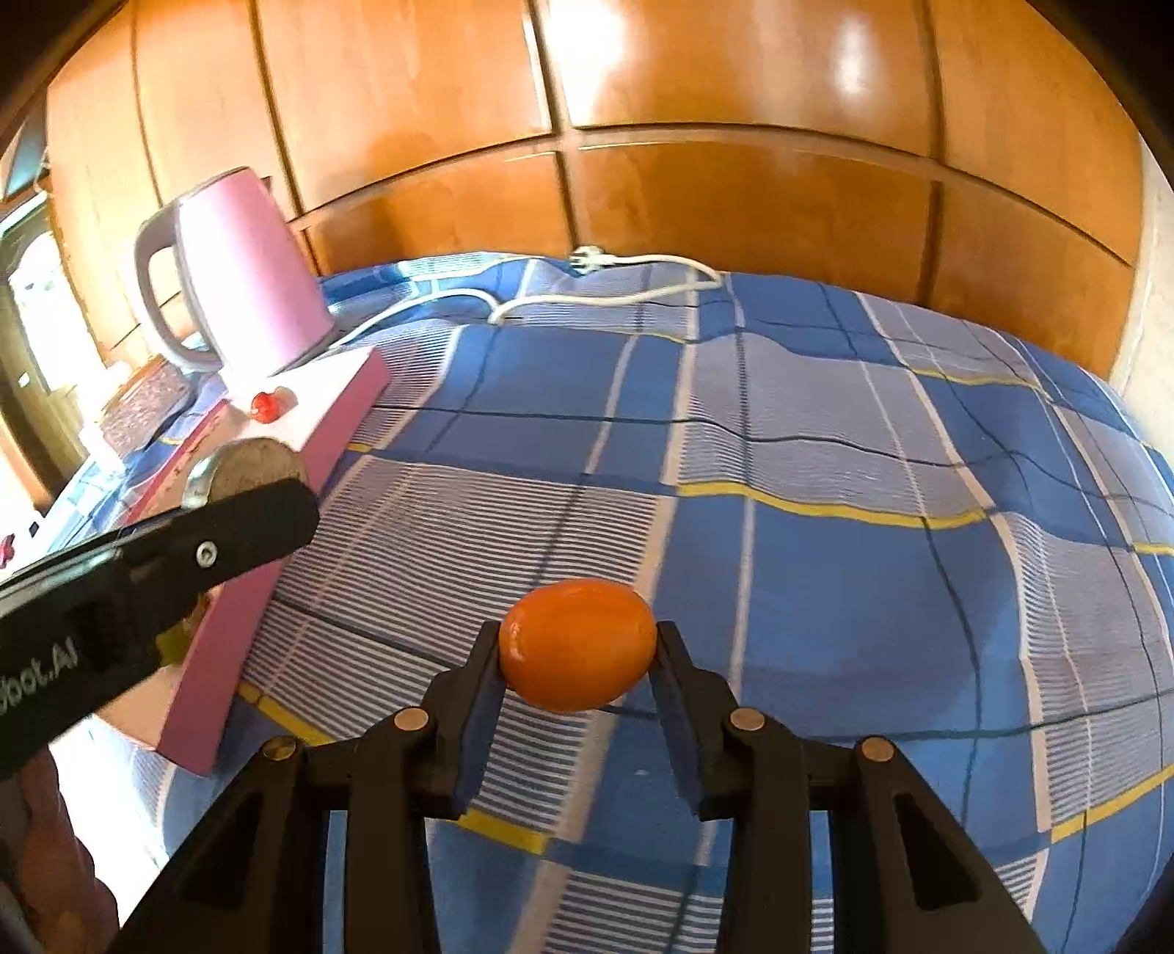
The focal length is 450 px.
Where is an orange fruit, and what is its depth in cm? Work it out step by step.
Pixel: (577, 643)
Opposite edges: (499, 645), (655, 645)
Size in the image = 655 - 499 = 156 px
Real size ≈ 3.7 cm
Depth = focal length × real size / size in the image = 450 × 3.7 / 156 = 10.7 cm
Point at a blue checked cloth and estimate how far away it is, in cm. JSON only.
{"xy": [907, 525], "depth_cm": 16.7}
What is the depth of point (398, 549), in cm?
19.6
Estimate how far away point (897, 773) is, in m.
0.055
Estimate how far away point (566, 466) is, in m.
0.226
